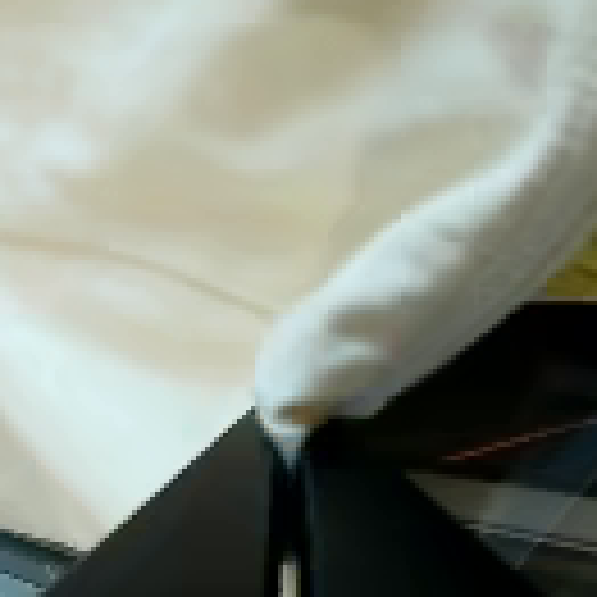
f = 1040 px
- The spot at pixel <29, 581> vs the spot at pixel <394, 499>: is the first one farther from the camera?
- yes
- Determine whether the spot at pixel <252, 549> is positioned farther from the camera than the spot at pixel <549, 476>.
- no
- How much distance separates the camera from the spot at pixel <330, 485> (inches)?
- approx. 5.1 inches
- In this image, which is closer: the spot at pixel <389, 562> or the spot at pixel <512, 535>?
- the spot at pixel <389, 562>
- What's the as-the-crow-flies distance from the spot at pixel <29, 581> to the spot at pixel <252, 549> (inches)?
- approx. 10.9 inches
